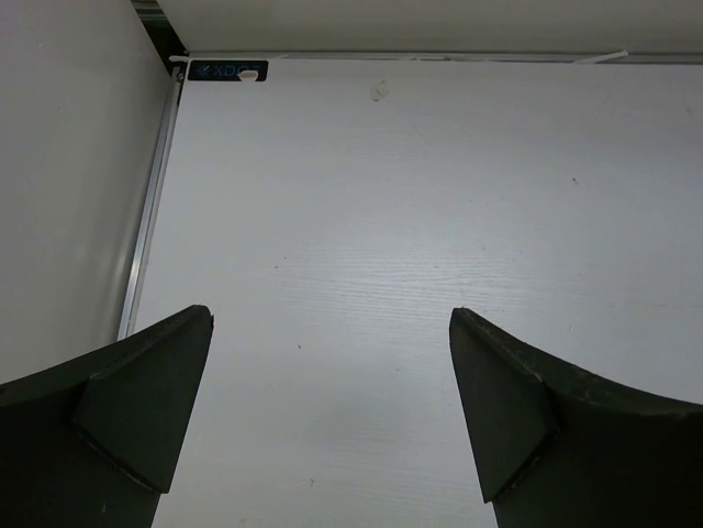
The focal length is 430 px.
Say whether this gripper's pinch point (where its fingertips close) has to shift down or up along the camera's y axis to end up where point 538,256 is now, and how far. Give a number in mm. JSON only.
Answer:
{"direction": "up", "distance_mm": 29}

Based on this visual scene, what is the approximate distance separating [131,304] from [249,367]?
169 mm

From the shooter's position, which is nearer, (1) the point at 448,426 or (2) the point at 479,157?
(1) the point at 448,426

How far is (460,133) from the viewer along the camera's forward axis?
1.747 feet

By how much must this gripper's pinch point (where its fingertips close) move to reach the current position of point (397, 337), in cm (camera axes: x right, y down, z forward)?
(6.4, 5.8, 32.1)

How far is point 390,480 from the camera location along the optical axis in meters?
0.43

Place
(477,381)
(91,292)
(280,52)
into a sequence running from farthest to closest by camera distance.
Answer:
(280,52) → (91,292) → (477,381)

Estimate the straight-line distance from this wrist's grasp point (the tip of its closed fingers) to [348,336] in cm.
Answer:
33.0

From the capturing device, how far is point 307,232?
0.51 meters

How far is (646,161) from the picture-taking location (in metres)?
0.51

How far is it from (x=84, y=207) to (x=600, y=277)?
0.58 meters

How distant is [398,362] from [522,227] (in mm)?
211

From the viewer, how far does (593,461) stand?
0.06 meters

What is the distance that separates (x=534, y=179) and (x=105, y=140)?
1.684ft

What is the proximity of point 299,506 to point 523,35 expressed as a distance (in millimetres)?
615

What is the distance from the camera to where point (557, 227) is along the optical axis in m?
0.49

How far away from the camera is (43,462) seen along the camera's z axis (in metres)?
0.07

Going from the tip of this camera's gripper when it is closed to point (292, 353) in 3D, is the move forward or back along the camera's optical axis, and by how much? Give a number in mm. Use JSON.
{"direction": "forward", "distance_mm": 324}

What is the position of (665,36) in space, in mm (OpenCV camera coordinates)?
(401, -288, 533)

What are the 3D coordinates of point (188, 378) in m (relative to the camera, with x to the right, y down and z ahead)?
(-0.048, 0.034, 0.132)

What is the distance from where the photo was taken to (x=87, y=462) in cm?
8.1

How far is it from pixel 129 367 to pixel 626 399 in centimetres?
9.8

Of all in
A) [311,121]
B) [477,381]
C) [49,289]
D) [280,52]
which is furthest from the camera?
[280,52]

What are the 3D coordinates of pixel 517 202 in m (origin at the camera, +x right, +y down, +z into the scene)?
(0.204, -0.076, 0.503)

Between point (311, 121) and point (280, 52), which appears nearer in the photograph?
point (311, 121)

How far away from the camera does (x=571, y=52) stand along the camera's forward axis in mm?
563

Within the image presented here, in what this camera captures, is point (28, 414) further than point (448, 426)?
No
